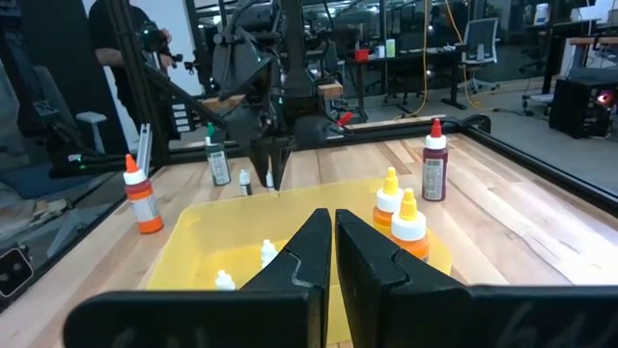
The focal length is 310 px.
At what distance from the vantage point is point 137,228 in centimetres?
48.9

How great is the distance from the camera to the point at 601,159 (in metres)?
2.501

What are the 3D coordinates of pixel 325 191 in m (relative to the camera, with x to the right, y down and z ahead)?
(0.023, 0.024, 0.404)

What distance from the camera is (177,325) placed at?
0.111 feet

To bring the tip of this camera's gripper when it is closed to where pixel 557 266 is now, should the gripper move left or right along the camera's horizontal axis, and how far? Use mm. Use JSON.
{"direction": "right", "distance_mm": 247}

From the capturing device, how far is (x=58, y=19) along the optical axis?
2664 mm

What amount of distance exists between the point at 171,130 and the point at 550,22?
4.926 m

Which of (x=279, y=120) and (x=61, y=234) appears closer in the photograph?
(x=279, y=120)

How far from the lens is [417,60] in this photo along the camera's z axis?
13.730 feet

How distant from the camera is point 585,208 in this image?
0.409 meters

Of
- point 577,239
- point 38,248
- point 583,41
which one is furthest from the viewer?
point 583,41

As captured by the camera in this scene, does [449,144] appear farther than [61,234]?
No

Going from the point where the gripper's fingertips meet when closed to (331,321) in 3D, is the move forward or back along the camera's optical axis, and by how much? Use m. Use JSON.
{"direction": "forward", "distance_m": 0.176}

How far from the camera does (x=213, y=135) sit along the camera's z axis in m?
0.581

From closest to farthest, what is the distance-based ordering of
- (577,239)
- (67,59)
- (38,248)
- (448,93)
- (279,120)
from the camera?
(577,239) → (279,120) → (38,248) → (67,59) → (448,93)

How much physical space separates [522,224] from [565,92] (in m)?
3.667

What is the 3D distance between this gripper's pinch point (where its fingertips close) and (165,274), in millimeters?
251

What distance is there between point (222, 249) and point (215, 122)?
423mm

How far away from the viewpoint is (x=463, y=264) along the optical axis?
338 mm

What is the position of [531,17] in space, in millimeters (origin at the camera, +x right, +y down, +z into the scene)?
(3002, -2084, 4173)

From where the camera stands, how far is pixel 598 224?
14.74 inches

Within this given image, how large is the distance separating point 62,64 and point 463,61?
459.7 centimetres

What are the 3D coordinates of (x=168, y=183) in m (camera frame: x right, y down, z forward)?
(-0.292, 0.020, 0.658)

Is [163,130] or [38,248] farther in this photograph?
[38,248]

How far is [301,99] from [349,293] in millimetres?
605

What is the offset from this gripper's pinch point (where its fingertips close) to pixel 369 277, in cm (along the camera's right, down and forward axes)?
(0.3, 0.4, -4.1)

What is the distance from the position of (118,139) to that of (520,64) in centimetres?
517.6
